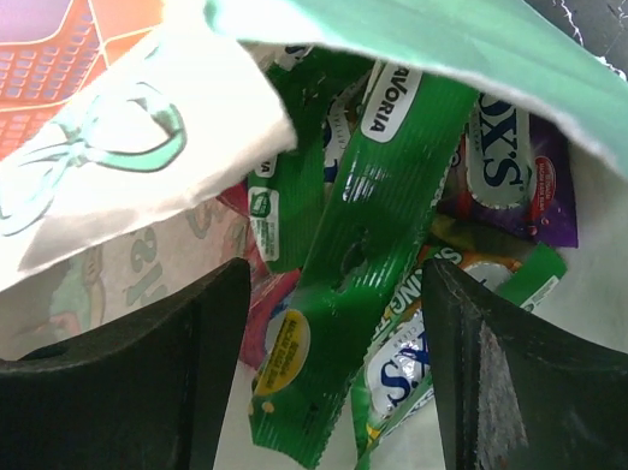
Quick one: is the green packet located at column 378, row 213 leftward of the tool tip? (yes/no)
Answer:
No
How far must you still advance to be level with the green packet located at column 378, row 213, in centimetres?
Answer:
About 0.6 centimetres.
